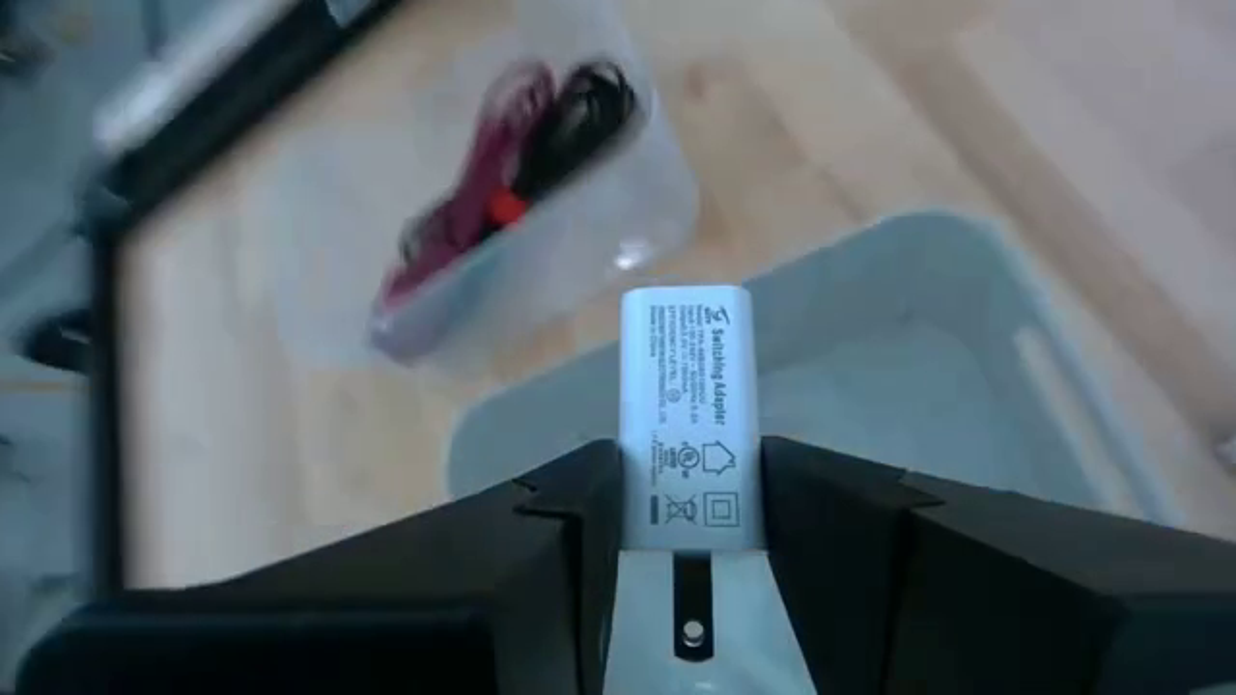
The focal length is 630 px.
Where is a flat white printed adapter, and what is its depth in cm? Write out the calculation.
Pixel: (690, 414)
Opposite edges: (683, 285), (693, 553)
Span in pixels = √((693 - 683)² + (553 - 285)²) = 268 px
Physical span ≈ 4.4 cm
Depth = focal length · physical span / span in pixels = 630 · 4.4 / 268 = 10.3 cm
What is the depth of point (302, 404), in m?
0.372
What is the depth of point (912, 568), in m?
0.063
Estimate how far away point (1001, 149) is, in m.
0.244
